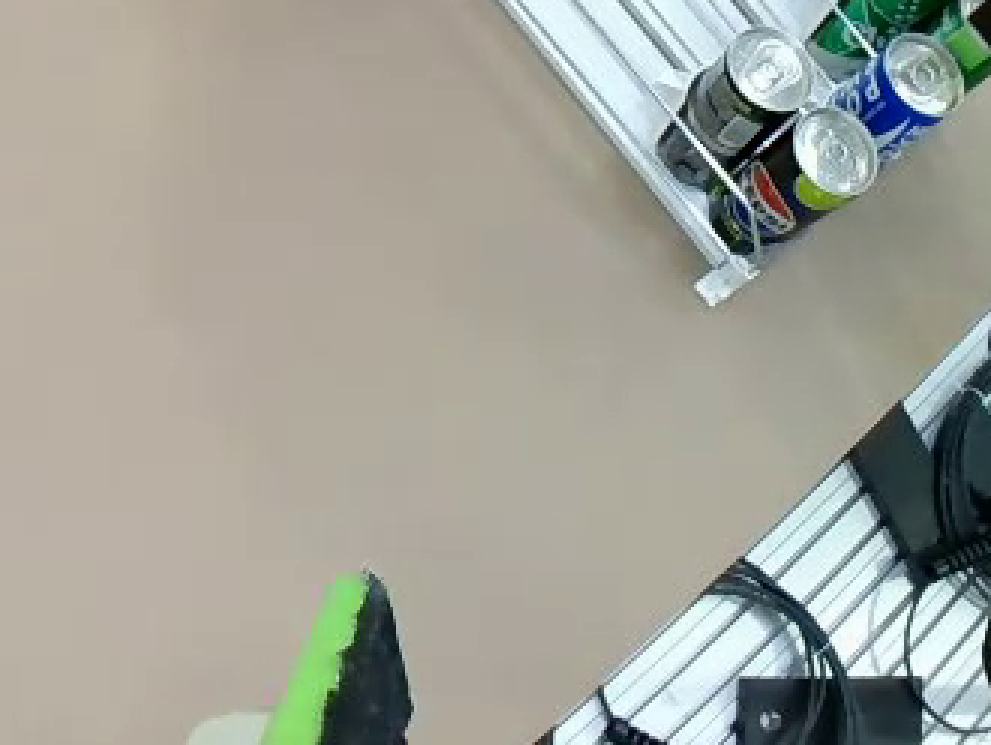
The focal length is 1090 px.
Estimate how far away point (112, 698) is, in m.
0.48
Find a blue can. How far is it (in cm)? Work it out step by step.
Pixel: (908, 88)
Endpoints: (866, 125), (944, 55)
Size in the image = √((944 - 866)² + (125 - 55)²) = 105 px
Real size ≈ 6.0 cm
Depth = focal length × real size / size in the image = 1090 × 6.0 / 105 = 62.3 cm
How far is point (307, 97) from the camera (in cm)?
61.1
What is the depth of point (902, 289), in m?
0.71
